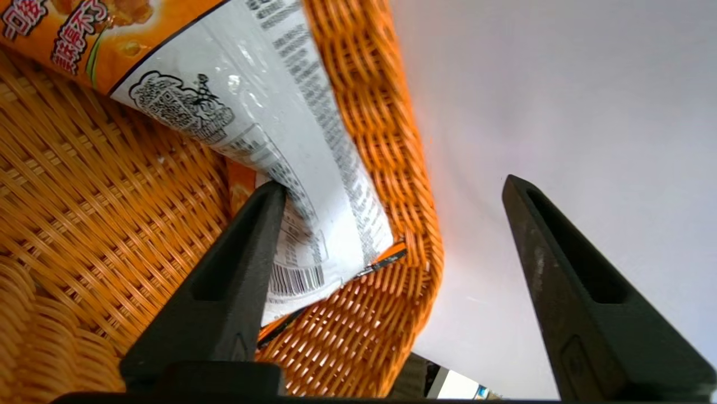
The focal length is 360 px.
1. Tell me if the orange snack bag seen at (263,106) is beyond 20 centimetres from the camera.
Nope.
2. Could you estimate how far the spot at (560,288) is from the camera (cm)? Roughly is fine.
About 8 centimetres.
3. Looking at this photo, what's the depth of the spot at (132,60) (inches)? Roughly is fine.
Maybe 4 inches.
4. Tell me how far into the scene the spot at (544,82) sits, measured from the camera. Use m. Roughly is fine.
I'd estimate 0.20 metres.
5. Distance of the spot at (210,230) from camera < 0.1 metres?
Nope.
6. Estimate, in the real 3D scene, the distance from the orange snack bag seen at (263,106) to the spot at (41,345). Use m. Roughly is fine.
I'd say 0.11 metres.
